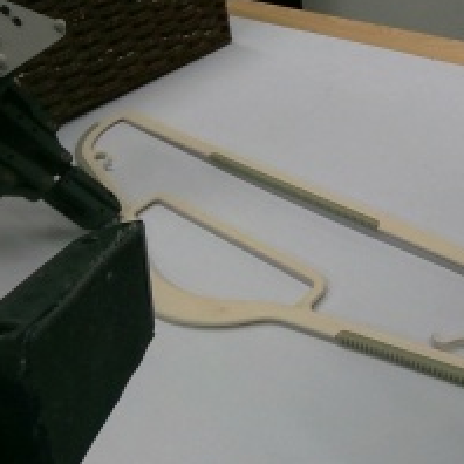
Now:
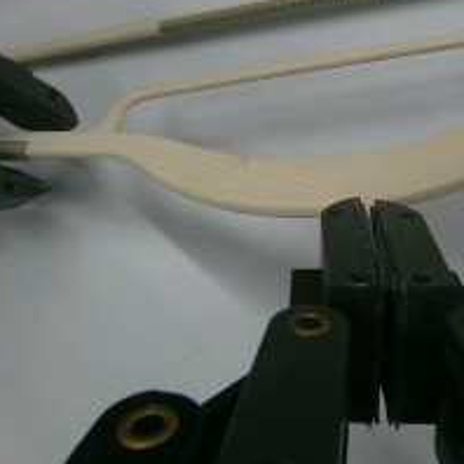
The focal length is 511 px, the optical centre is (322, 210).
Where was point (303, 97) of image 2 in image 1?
[196, 248]
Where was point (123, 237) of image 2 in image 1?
hidden
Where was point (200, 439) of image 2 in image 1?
on the gripper
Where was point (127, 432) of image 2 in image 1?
on the gripper
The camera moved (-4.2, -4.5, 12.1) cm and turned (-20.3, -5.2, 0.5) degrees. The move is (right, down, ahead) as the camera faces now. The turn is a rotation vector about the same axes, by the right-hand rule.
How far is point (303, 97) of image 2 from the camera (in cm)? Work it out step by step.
In image 1: (196, 248)
Lens distortion: small
With the camera's turn undone = (196, 248) rotated by (20.3, 5.2, -0.5) degrees = (241, 65)
Disparity in x = 241 − 303 = -62 px
Pixels from centre = 241 − 322 = -81 px
Depth = (focal length × move right − pixels from centre × move ahead) / disparity = (511 × (-4.2) − (-81) × 12.1) / (-62) = (-2146.2 − (-980.1)) / (-62) = -1166.1 / (-62) = 18.8 cm
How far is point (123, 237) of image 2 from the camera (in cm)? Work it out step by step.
In image 1: hidden, so can't triangulate
Depth by eye ≈ 16.7 cm
